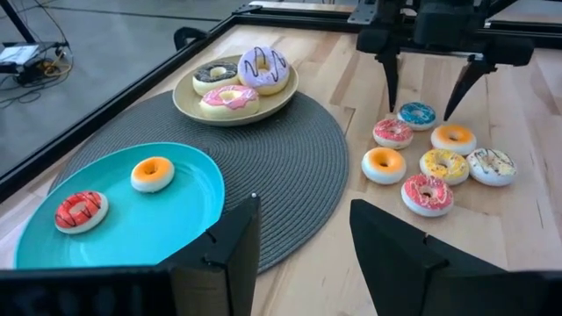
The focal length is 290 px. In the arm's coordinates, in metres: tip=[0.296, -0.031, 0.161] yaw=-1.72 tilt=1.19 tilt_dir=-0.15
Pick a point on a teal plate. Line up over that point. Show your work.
Teal plate: at (189, 188)
Where the gripper would land: below the image
Error right in the image ≈ -0.120 m
Error up in the image ≈ 0.154 m
Image right, in the arm's axes = (cos(yaw), sin(yaw)) = (cos(-1.72), sin(-1.72)) = (-0.149, -0.989)
Image up, in the arm's axes = (-sin(yaw), cos(yaw)) = (0.989, -0.149)
Move = error right · image right + error up · image up = -0.120 · (-0.149, -0.989) + 0.154 · (0.989, -0.149) = (0.170, 0.096) m
Goal = tip + move = (0.296, -0.031) + (0.170, 0.096) = (0.466, 0.065) m
Distance to move = √(0.170² + 0.096²) = 0.195 m
Already lined up (within 0.02 m)? 0.195 ≥ 0.02, so no
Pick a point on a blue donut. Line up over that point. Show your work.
Blue donut: at (417, 115)
Where the gripper would land: below the image
Error right in the image ≈ 0.166 m
Error up in the image ≈ 0.253 m
Image right, in the arm's axes = (cos(yaw), sin(yaw)) = (cos(-1.72), sin(-1.72)) = (-0.149, -0.989)
Image up, in the arm's axes = (-sin(yaw), cos(yaw)) = (0.989, -0.149)
Move = error right · image right + error up · image up = 0.166 · (-0.149, -0.989) + 0.253 · (0.989, -0.149) = (0.225, -0.202) m
Goal = tip + move = (0.296, -0.031) + (0.225, -0.202) = (0.521, -0.233) m
Distance to move = √(0.225² + (-0.202)²) = 0.302 m
Already lined up (within 0.02 m)? 0.302 ≥ 0.02, so no
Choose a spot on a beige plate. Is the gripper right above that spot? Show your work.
Beige plate: at (189, 98)
Where the gripper would land: below the image
Error right in the image ≈ -0.162 m
Error up in the image ≈ 0.334 m
Image right, in the arm's axes = (cos(yaw), sin(yaw)) = (cos(-1.72), sin(-1.72)) = (-0.149, -0.989)
Image up, in the arm's axes = (-sin(yaw), cos(yaw)) = (0.989, -0.149)
Move = error right · image right + error up · image up = -0.162 · (-0.149, -0.989) + 0.334 · (0.989, -0.149) = (0.354, 0.110) m
Goal = tip + move = (0.296, -0.031) + (0.354, 0.110) = (0.650, 0.079) m
Distance to move = √(0.354² + 0.110²) = 0.371 m
Lined up (within 0.02 m)? 0.371 ≥ 0.02, so no
